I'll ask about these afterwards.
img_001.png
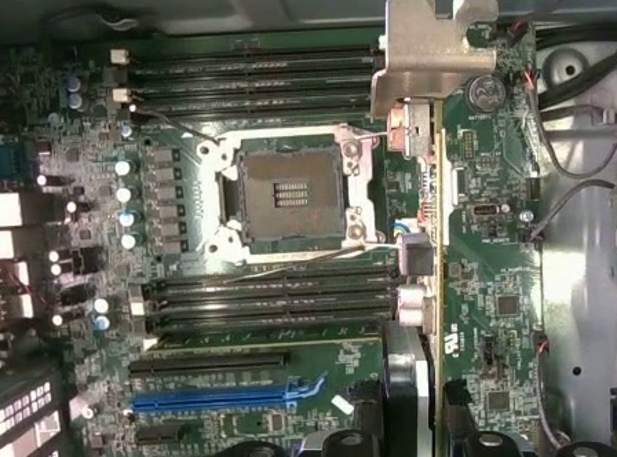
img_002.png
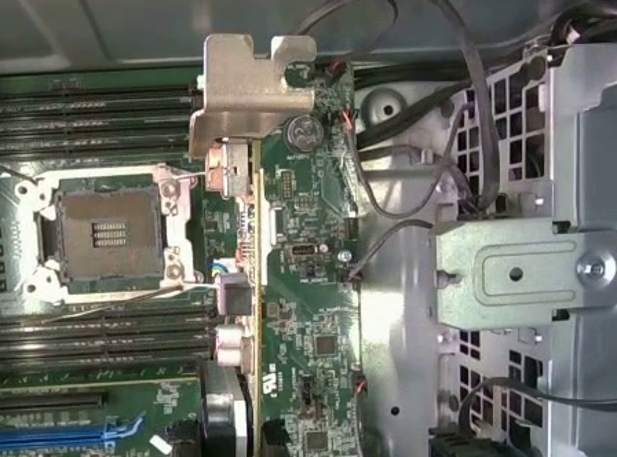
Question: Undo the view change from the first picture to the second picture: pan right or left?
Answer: left

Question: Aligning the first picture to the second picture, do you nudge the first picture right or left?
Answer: left

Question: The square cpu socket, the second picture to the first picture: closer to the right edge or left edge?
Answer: right edge

